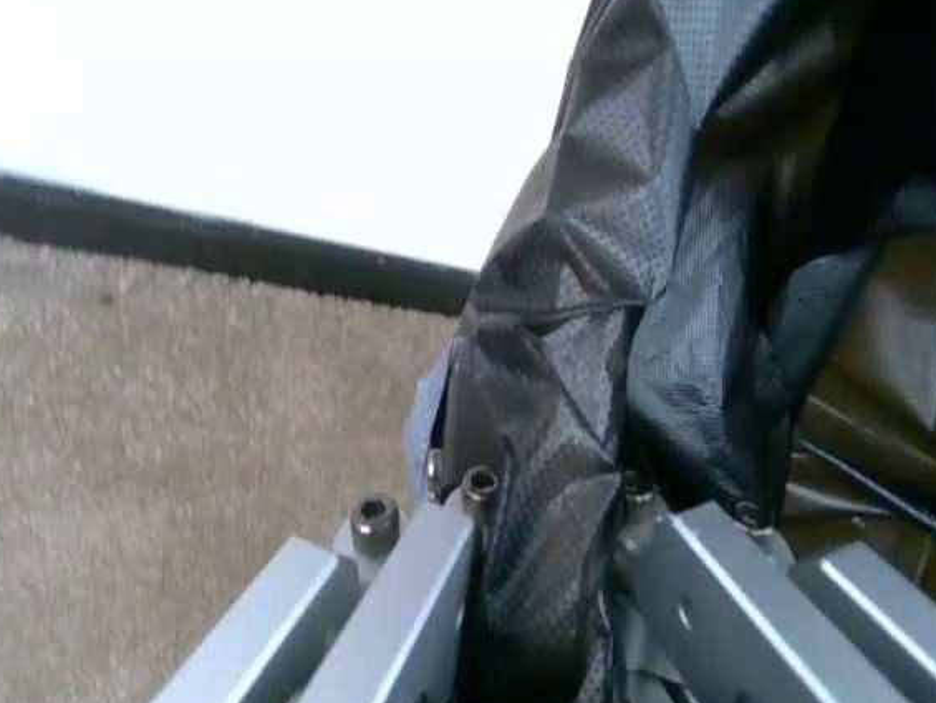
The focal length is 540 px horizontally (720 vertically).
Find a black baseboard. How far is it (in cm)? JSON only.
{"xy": [22, 209], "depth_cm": 37.9}
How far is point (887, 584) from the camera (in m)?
0.07
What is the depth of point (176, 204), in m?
0.40
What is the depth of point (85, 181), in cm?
37.1
